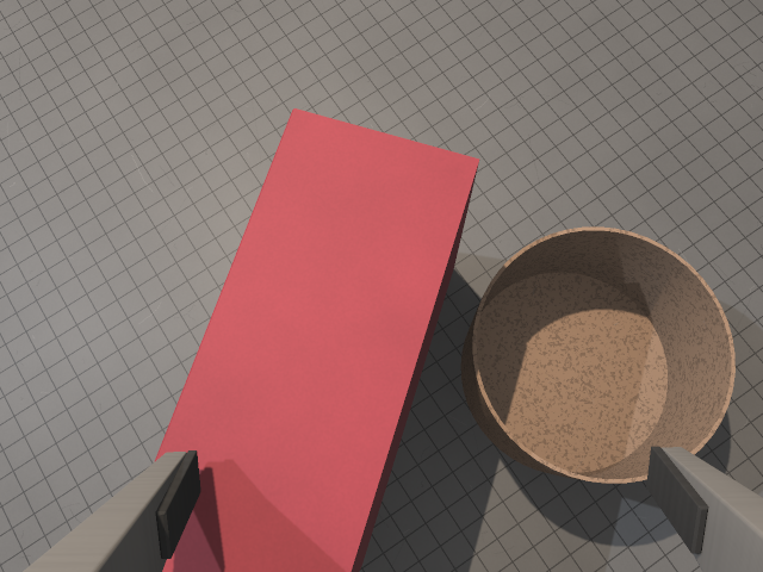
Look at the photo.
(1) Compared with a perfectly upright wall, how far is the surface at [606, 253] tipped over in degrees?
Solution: 0 deg
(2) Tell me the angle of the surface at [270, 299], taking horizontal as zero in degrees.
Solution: 0 deg
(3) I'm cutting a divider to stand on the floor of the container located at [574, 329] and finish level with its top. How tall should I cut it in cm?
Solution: 5.0 centimeters
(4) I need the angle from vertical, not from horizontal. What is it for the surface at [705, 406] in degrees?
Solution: 0 deg
